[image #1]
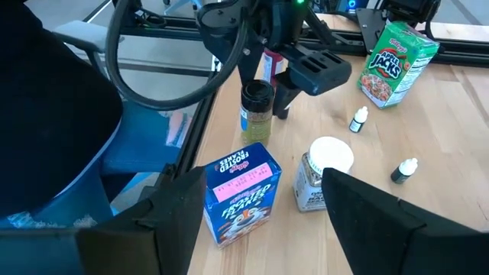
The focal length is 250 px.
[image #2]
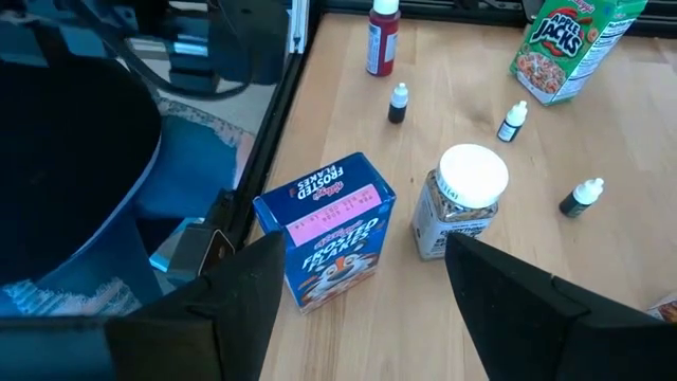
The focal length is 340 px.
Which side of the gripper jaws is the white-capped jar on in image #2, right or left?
Right.
